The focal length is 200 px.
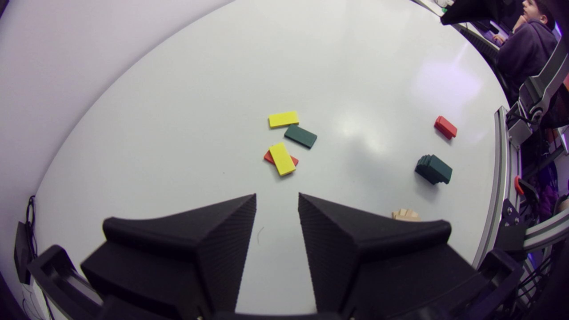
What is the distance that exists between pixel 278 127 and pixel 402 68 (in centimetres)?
30.4

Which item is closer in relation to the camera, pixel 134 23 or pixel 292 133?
pixel 292 133

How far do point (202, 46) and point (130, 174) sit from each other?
32.8cm

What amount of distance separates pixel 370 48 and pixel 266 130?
1.018 ft

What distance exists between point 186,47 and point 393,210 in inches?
21.42

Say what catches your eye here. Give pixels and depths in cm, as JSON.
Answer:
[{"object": "red brick", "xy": [268, 156], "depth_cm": 26.6}]

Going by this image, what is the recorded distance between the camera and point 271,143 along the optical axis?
0.281 meters

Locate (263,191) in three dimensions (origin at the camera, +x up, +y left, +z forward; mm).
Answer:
(-58, 16, 249)

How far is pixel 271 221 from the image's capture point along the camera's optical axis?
230 millimetres

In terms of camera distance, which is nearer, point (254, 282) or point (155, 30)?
point (254, 282)

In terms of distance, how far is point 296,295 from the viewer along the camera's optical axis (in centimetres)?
18.4

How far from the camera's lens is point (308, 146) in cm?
27.1

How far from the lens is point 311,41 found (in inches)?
15.56

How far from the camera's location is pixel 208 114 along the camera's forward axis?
0.316 m

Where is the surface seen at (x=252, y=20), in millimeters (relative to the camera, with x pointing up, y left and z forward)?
(337, 63, 467)

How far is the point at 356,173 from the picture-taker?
0.250 m

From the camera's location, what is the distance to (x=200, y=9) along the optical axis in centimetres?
51.3

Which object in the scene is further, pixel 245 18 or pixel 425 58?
pixel 245 18
